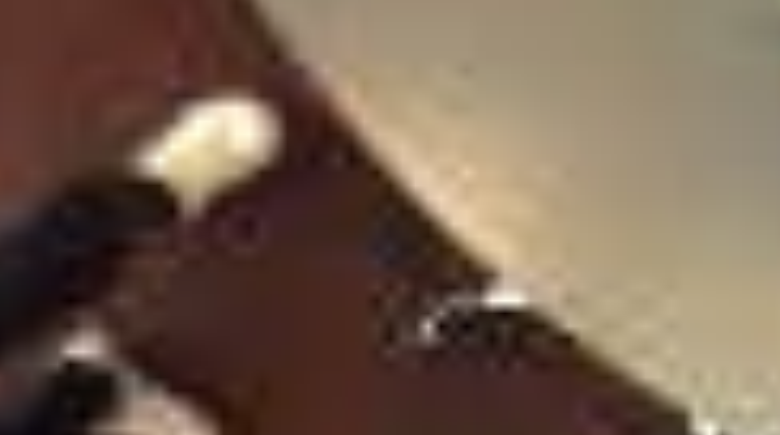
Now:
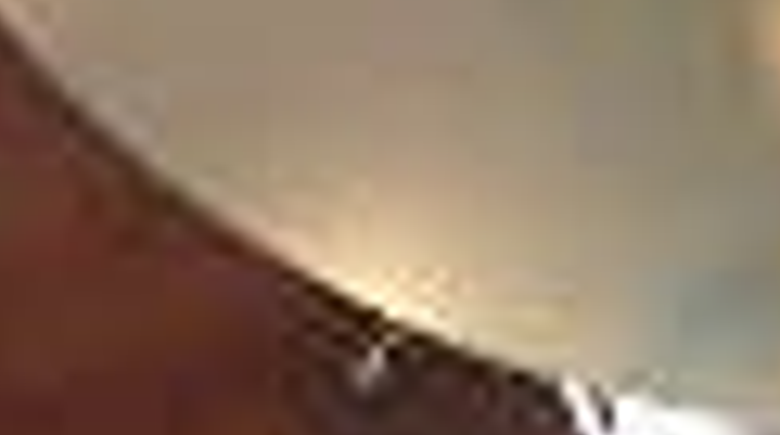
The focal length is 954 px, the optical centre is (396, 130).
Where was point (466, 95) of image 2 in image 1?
[688, 123]
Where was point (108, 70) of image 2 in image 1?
[317, 15]
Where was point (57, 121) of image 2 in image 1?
[163, 18]
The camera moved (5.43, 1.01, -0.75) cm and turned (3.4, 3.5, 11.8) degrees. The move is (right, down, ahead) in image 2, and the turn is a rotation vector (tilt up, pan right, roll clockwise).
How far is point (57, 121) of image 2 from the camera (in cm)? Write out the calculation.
In image 1: (163, 18)
Lens distortion: too large to triangulate
Depth ≈ 129.7 cm
